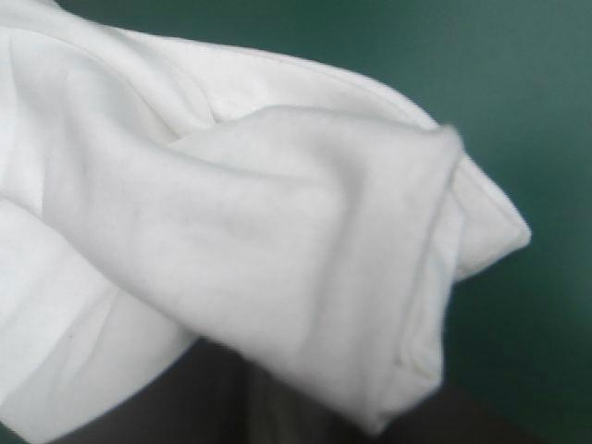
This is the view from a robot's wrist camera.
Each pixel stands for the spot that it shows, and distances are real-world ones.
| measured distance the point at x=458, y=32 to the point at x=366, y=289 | 0.065 m |
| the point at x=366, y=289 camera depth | 0.100 m |
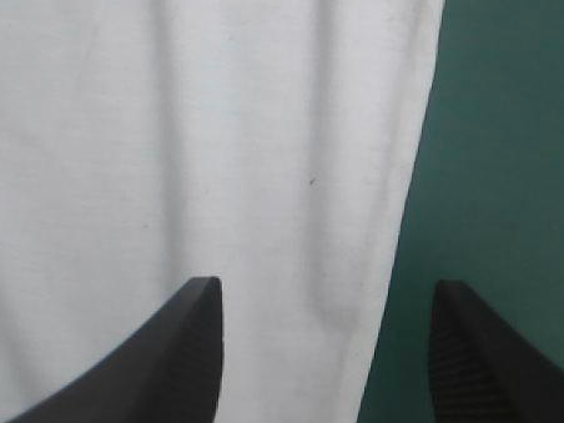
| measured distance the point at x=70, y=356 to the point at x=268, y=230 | 0.093 m |
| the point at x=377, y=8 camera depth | 0.246 m |
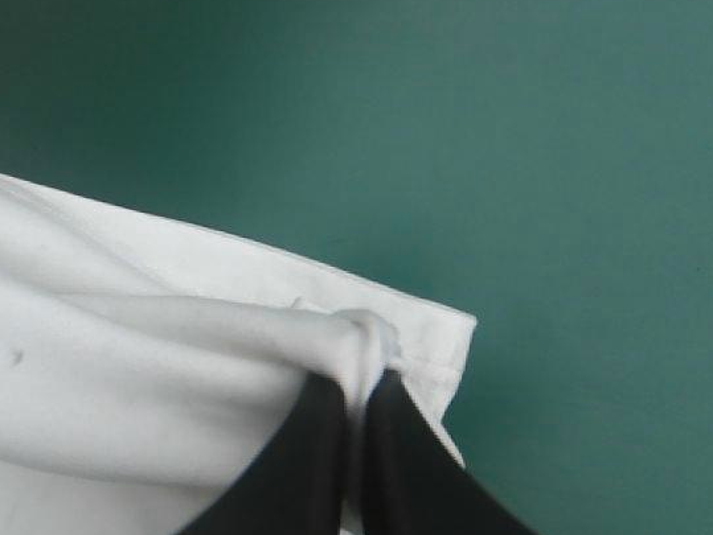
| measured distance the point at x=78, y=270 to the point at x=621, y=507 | 0.167 m |
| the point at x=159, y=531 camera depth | 0.182 m |
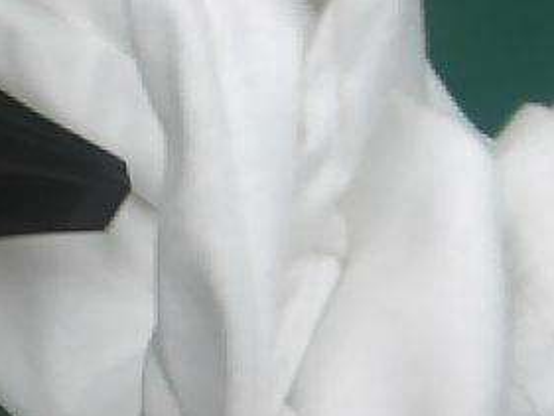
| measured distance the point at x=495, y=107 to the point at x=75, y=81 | 0.136 m |
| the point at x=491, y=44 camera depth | 0.312 m |
